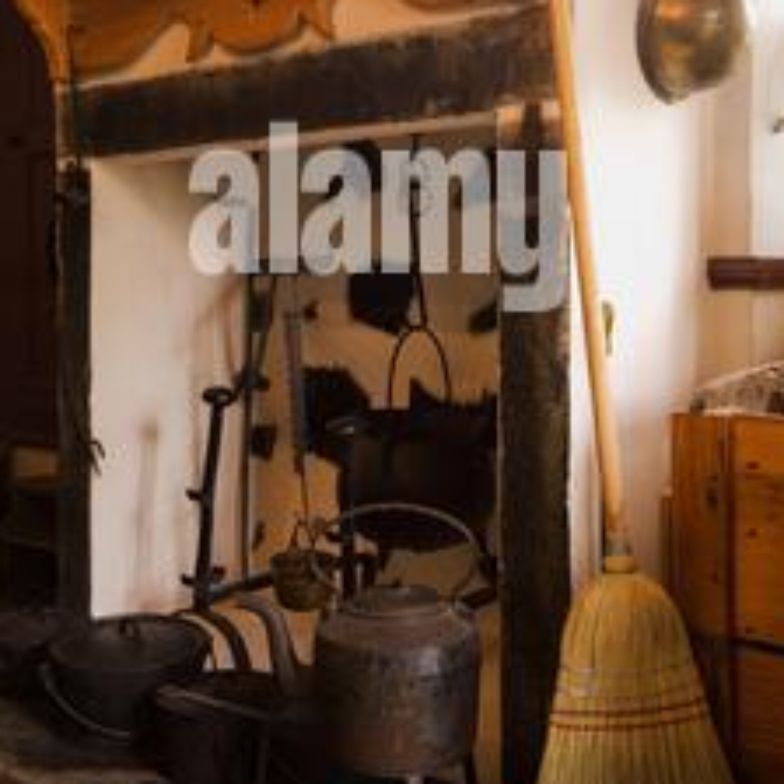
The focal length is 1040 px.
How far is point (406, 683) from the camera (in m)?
1.562
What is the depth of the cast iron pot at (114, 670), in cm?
203.1
